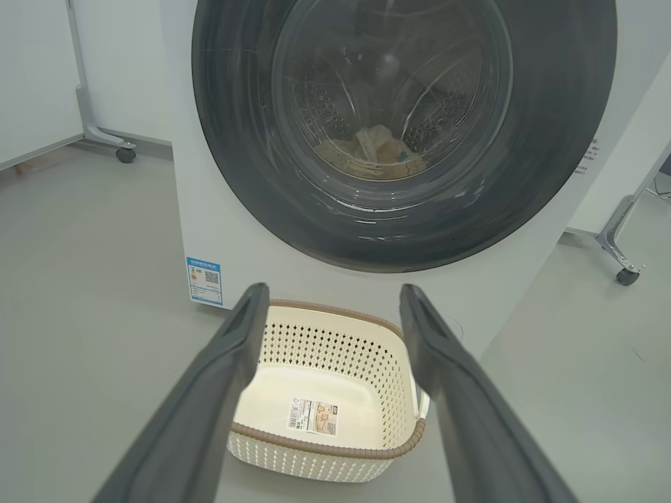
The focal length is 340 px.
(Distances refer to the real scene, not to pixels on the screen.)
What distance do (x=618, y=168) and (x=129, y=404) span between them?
1.382 m

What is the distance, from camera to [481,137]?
0.443m

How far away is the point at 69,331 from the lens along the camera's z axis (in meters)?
0.622

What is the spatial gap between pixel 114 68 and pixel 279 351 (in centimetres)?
113.7

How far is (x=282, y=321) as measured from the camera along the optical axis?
0.579 m

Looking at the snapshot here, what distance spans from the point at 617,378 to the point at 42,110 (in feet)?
5.634

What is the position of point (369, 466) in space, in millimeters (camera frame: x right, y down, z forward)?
(41, 261, 418)

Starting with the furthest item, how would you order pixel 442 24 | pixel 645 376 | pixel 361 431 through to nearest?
pixel 645 376 > pixel 361 431 > pixel 442 24

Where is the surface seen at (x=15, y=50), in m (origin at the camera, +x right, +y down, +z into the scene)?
(-0.896, -0.563, 0.889)

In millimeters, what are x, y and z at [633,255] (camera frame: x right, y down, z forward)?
(1092, 15, 1234)

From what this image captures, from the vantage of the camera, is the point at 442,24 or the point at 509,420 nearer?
the point at 509,420

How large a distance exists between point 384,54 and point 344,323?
403mm

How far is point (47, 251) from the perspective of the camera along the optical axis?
2.573 ft

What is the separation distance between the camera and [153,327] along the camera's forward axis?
65.7 centimetres

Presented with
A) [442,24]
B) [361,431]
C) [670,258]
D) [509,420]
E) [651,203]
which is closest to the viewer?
[509,420]

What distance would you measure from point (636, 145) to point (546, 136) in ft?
2.942

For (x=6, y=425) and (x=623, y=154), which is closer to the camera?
(x=6, y=425)

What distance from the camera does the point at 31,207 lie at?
92.1cm

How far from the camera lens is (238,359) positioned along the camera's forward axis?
8.3 centimetres

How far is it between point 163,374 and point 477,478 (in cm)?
63.9

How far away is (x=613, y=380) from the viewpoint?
2.382 feet

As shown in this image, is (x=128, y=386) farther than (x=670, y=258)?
No

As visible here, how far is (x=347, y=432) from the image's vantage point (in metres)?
0.542
